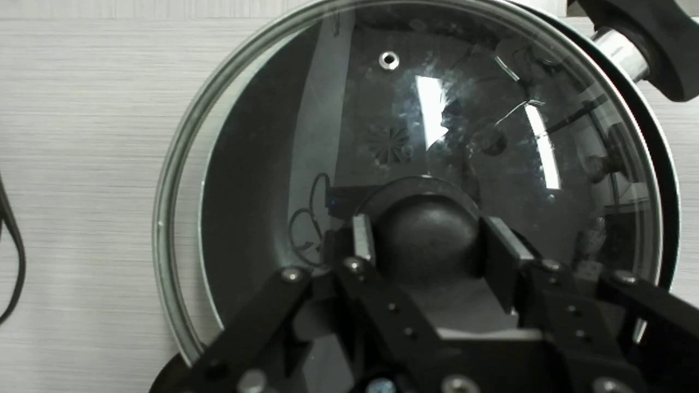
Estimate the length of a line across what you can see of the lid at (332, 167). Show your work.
Real size ≈ 23.7 cm
Endpoints: (158, 198), (631, 116)
Size in pixels = √((631 − 158)² + (198 − 116)²) = 480 px
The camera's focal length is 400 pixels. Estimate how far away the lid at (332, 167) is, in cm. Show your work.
Depth = focal length × real size ÷ size in pixels = 400 × 23.7 ÷ 480 = 19.8 cm
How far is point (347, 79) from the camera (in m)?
0.202
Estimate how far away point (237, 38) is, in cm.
31.6
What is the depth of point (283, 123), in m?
0.204
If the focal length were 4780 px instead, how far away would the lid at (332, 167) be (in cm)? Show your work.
Depth = focal length × real size ÷ size in pixels = 4780 × 23.7 ÷ 480 = 236.0 cm
